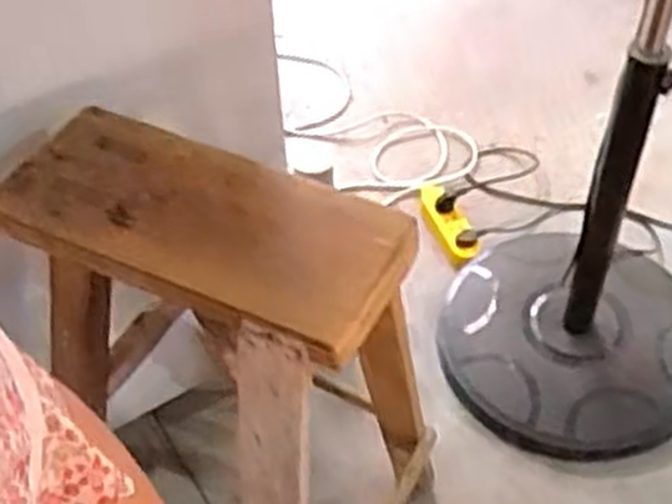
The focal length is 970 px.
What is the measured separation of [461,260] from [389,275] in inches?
37.55

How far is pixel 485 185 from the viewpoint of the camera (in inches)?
71.48

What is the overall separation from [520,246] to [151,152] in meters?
0.991

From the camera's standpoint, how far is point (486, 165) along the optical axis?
185.9 centimetres

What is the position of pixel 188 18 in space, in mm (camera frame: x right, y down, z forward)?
(-140, -222, 929)

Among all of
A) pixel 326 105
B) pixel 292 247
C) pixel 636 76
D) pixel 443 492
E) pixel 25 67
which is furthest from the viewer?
pixel 326 105

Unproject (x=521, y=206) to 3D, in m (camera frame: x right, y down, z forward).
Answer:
(0.347, -0.085, 1.806)

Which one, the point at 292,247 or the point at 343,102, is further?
the point at 343,102

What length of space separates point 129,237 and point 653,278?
1.114m

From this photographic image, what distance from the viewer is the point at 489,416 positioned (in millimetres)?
1498

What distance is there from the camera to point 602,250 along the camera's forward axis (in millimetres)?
1555

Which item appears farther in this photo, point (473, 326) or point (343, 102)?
point (343, 102)

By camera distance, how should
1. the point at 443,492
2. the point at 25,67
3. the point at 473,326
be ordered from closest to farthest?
the point at 25,67 < the point at 443,492 < the point at 473,326

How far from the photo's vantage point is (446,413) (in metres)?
1.491

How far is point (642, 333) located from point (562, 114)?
648mm

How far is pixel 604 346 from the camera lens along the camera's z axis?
1562 mm

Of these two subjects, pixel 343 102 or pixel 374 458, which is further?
pixel 343 102

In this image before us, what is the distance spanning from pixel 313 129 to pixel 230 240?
3.910ft

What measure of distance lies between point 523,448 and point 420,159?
2.217 ft

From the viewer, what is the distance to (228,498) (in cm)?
145.0

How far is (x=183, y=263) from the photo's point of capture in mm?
785

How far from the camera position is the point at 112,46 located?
3.020 ft

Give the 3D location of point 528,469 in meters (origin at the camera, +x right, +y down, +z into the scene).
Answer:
(0.289, 0.328, 1.451)
